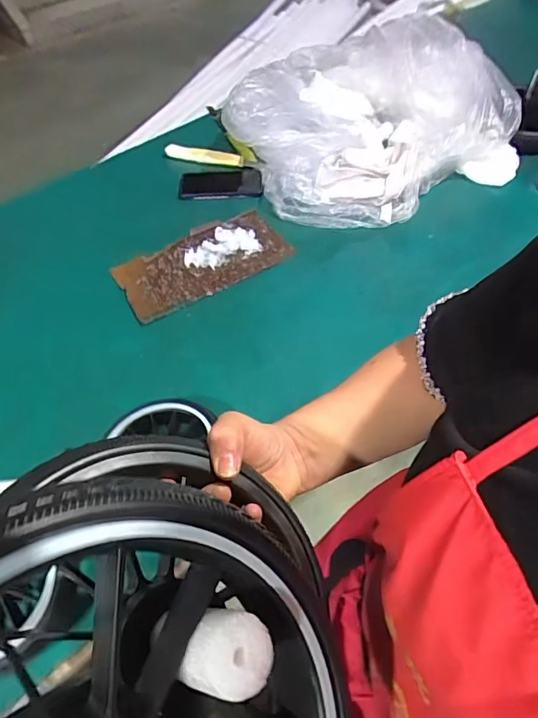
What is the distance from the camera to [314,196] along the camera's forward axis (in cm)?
85.5

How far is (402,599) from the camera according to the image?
0.901 feet

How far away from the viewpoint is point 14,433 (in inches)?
25.09

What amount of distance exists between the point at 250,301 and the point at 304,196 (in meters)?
0.240

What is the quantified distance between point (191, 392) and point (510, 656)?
521 mm

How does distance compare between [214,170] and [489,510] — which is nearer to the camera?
[489,510]

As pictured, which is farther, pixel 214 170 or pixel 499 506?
pixel 214 170

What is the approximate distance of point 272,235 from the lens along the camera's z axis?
83.8 cm

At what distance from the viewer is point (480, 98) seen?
2.786 feet

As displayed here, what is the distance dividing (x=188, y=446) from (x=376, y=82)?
0.977 metres

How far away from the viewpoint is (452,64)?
0.891 m

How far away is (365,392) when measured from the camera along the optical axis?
1.309 feet

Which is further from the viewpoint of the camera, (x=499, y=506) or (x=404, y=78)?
(x=404, y=78)

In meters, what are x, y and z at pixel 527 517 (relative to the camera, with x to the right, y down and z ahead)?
(0.120, 0.073, 0.208)

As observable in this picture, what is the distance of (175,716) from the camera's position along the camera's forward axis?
0.185m

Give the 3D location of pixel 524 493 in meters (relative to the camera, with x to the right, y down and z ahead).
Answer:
(0.121, 0.064, 0.213)

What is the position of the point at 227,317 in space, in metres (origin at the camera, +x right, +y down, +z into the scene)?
(-0.067, -0.066, 0.747)

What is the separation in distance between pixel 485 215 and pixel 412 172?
15.8 centimetres

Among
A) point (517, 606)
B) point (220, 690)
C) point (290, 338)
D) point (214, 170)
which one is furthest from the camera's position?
point (214, 170)

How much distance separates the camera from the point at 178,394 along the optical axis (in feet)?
2.187

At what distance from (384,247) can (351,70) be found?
0.442 m

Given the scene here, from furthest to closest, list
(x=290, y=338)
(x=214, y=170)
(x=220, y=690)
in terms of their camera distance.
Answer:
1. (x=214, y=170)
2. (x=290, y=338)
3. (x=220, y=690)

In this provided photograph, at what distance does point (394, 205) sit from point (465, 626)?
0.774 meters
